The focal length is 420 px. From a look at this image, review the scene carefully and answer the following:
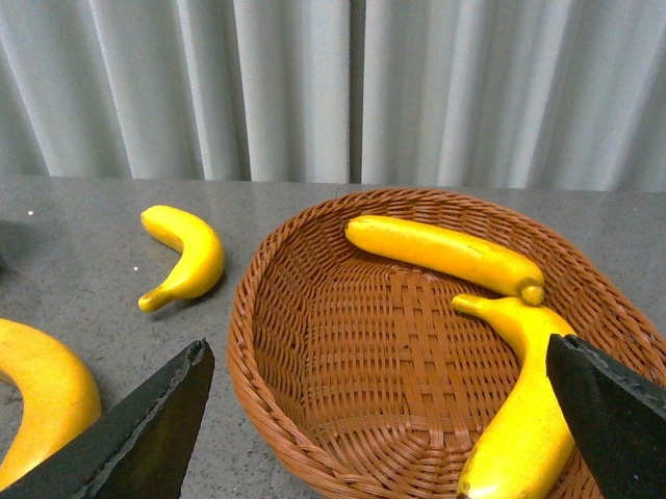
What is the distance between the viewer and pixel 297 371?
28.2 centimetres

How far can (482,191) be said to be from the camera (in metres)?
0.622

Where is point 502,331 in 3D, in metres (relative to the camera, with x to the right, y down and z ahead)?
(0.126, 0.057, 0.309)

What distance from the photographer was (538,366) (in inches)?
9.45

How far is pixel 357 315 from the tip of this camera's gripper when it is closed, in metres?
0.246

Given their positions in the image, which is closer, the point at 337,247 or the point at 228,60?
the point at 337,247

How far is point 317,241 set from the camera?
39.1cm

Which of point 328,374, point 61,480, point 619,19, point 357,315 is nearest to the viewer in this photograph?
point 61,480

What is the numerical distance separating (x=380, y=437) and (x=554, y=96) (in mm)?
526

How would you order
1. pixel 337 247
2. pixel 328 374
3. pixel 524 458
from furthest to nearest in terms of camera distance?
1. pixel 337 247
2. pixel 328 374
3. pixel 524 458

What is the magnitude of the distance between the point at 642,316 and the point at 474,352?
0.352 feet

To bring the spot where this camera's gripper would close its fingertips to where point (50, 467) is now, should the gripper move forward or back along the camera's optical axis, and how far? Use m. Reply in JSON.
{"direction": "back", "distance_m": 0.034}

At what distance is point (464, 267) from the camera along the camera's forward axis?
1.176 ft

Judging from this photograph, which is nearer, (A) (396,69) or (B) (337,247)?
(B) (337,247)

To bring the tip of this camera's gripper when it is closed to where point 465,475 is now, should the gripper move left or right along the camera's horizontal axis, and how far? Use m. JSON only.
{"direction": "right", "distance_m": 0.053}

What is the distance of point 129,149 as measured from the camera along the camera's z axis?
0.641m

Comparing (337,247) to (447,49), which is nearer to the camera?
(337,247)

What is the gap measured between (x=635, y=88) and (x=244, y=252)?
0.553 metres

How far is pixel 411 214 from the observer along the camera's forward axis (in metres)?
0.422

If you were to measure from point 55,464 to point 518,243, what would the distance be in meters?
0.371

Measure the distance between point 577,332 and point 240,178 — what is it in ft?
1.766

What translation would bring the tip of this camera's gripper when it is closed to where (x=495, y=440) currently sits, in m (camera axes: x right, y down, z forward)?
(0.071, 0.068, 0.099)

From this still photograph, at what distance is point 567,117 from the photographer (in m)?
0.592

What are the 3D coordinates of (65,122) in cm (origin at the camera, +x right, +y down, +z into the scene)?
(-41.6, -20.5, 63.5)

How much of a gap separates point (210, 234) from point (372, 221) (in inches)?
6.27

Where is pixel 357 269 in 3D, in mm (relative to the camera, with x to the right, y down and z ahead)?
(23, 15, 402)

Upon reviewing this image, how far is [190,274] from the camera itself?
36.2cm
